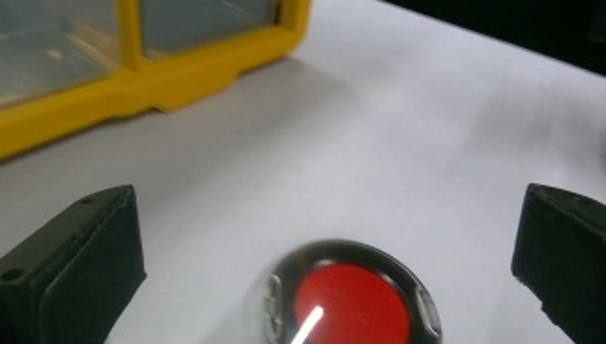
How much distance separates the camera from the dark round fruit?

Not in this picture

Find the small round disc. Give the pixel, then the depth in cm.

x=352, y=318, 14.2 cm

